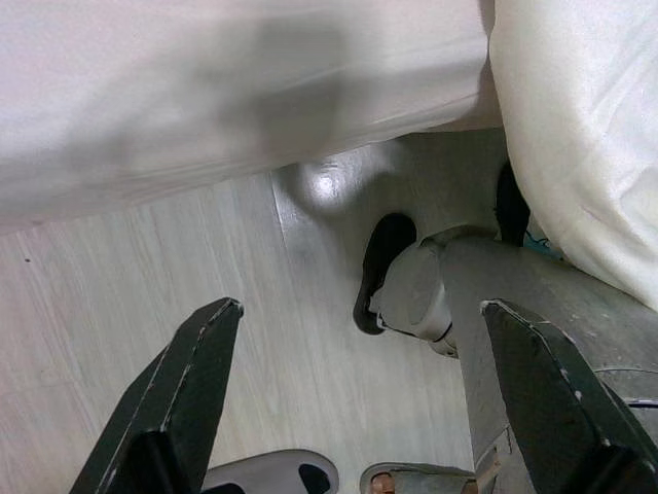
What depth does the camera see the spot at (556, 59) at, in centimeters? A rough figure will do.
The depth is 14 centimeters.

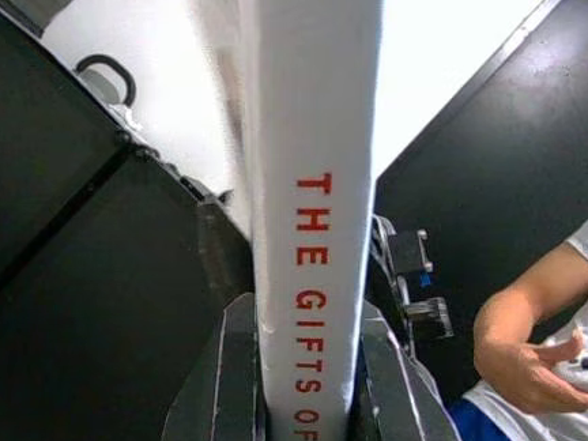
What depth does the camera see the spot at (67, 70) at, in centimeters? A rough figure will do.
The depth is 101 centimeters.

